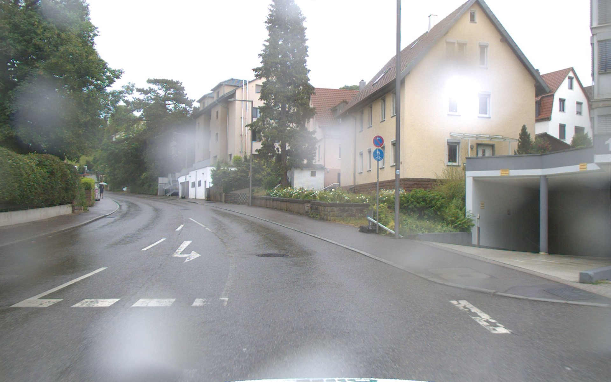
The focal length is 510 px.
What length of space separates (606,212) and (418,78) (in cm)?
1200

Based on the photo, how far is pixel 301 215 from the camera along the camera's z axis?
29.3 meters

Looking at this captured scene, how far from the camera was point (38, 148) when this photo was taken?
2753 centimetres

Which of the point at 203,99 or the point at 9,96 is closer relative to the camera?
the point at 9,96

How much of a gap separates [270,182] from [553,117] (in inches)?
1509

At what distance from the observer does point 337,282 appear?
28.5ft

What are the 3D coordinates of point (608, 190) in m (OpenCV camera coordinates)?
(13.79, 0.12, 23.78)

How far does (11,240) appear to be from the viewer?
14.8 meters

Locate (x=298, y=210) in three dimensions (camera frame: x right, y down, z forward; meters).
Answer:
(-0.73, 1.27, 30.07)

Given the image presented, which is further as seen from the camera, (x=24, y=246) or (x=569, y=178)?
(x=569, y=178)

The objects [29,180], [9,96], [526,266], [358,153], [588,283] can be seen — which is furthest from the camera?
[358,153]

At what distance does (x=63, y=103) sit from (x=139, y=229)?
1080 centimetres

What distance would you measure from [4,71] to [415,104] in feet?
72.7

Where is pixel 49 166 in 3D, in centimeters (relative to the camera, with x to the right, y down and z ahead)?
(-1070, -85, 2108)

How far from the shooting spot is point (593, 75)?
65.2 feet

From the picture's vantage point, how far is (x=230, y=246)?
1462 cm

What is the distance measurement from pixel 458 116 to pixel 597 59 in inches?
441

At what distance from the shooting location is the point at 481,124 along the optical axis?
30.9 metres

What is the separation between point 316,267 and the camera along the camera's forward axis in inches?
418

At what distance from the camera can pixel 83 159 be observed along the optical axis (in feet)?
91.9

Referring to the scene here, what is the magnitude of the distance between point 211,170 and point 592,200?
4260 cm

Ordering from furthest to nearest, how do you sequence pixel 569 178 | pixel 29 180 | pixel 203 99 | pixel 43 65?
1. pixel 203 99
2. pixel 43 65
3. pixel 29 180
4. pixel 569 178

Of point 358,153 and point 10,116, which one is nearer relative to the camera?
point 10,116
